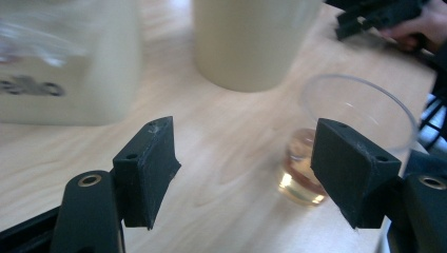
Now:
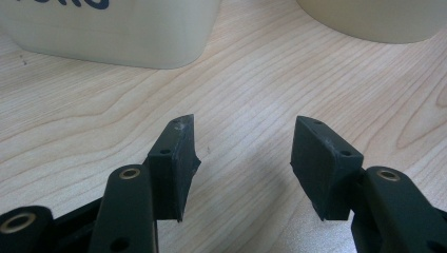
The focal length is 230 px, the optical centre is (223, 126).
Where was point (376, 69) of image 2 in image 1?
[242, 110]
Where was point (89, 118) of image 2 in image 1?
[50, 164]
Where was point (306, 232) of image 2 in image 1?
[191, 210]
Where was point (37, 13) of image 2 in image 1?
[9, 99]
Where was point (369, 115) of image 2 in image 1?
[234, 139]
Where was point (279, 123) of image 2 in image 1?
[179, 151]
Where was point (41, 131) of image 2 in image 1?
[15, 177]
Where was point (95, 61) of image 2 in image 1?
[51, 124]
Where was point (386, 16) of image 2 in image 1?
[244, 78]
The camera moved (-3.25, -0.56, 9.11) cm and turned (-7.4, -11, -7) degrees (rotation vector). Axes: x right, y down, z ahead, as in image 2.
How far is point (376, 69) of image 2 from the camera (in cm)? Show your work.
In image 1: (242, 110)
Lens distortion: small
Without the rotation = (242, 110) rotated by (7.4, 11, 7) degrees = (292, 84)
Shift in x = 292 - 376 = -84 px
Pixels from centre = 292 - 223 = 69 px
Depth = (focal length · move right - pixels from centre · move ahead) / shift = (230 · (-3.25) - 69 · 9.11) / (-84) = (-747.5 - 628.59) / (-84) = -1376.09 / (-84) = 16.4 cm
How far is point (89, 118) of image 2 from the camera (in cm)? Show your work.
In image 1: (50, 164)
Lens distortion: small
Without the rotation = (50, 164) rotated by (7.4, 11, 7) degrees = (111, 115)
Shift in x = 111 - 89 = 22 px
Pixels from centre = 111 - 223 = -112 px
Depth = (focal length · move right - pixels from centre · move ahead) / shift = (230 · (-3.25) - (-112) · 9.11) / 22 = (-747.5 - (-1020.32)) / 22 = 272.82 / 22 = 12.4 cm
